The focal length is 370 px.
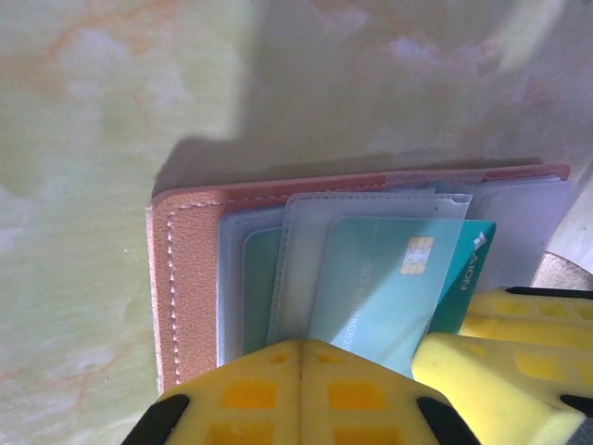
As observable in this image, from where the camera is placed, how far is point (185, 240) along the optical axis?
70 millimetres

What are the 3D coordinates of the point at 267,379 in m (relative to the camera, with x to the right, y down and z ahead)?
(-0.006, 0.030, 0.070)

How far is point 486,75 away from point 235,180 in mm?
81

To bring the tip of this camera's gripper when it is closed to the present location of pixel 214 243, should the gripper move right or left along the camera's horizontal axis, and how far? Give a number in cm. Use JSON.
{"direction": "left", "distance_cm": 1.8}

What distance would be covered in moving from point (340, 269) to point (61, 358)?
62 mm

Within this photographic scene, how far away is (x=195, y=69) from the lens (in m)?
0.062

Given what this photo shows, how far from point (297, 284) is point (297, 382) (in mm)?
24

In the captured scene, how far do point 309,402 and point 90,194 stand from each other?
0.051m

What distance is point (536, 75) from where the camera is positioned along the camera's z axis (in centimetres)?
11.7

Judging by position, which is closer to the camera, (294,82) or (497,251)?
(294,82)

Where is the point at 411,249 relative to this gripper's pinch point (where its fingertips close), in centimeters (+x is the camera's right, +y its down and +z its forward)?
(2.9, -2.2, 0.1)

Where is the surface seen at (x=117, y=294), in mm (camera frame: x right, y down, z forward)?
(-35, 14, 71)

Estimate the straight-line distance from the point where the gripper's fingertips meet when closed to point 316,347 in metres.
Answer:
0.012

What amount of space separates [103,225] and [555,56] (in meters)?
0.143

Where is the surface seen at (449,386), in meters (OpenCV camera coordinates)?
(0.043, 0.045, 0.100)

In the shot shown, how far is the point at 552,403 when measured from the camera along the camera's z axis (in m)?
0.078

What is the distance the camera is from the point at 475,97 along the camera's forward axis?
0.346 ft

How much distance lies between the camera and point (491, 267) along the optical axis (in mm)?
140

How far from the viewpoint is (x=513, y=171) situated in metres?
0.129

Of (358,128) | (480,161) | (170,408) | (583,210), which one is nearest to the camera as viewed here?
(170,408)

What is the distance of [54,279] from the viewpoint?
0.208ft

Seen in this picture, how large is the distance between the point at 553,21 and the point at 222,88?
10.9cm

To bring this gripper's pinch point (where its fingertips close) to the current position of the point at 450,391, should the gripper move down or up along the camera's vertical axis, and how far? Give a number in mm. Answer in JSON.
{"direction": "down", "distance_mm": 17}

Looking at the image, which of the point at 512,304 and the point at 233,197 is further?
the point at 512,304

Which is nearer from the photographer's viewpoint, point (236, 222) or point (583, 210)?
point (236, 222)

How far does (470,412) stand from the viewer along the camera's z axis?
3.67 inches

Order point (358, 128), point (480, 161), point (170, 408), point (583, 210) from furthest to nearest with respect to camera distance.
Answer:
point (583, 210) > point (480, 161) > point (358, 128) > point (170, 408)
